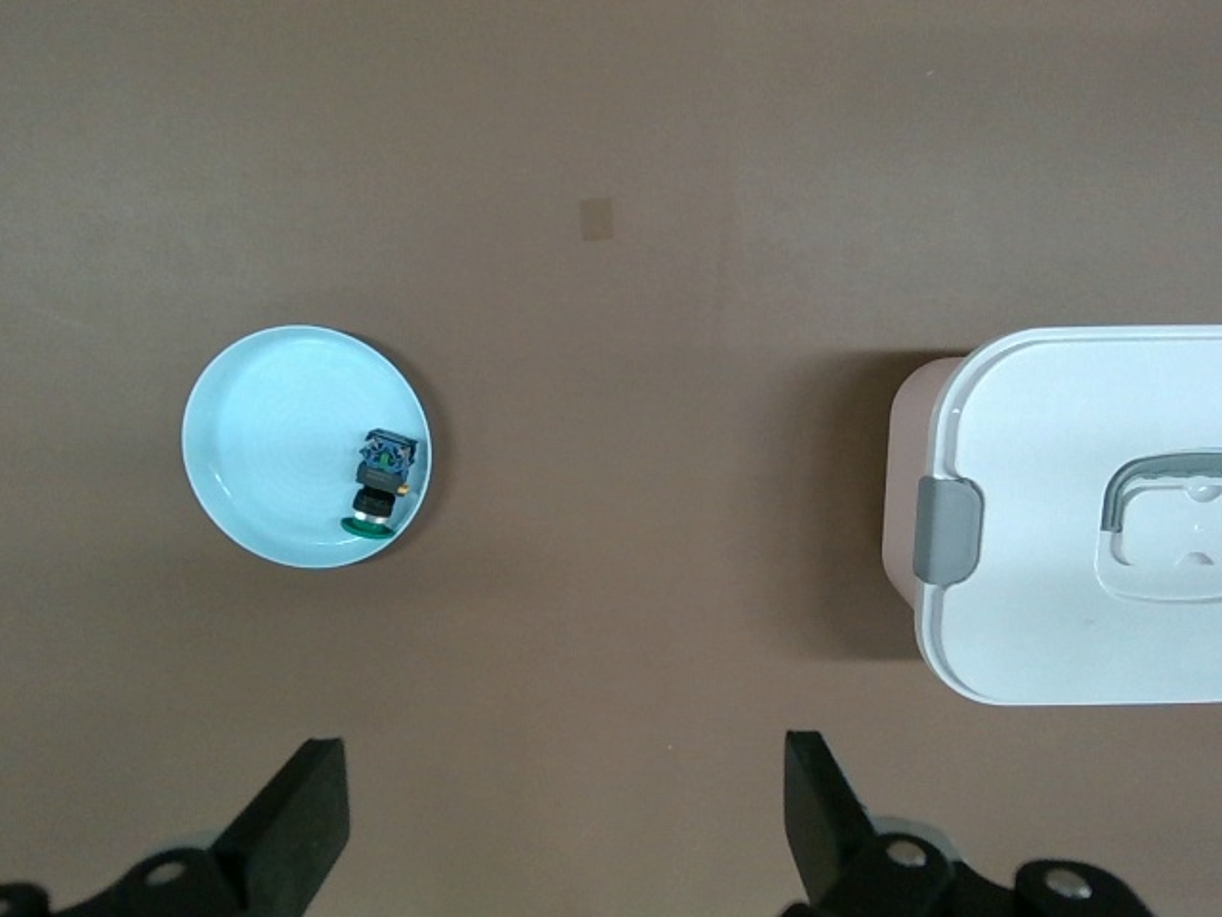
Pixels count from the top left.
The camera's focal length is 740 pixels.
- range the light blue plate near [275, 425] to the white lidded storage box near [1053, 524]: 0.544 m
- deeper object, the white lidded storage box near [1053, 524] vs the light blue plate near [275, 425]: the light blue plate
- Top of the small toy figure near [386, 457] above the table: 0.032 m
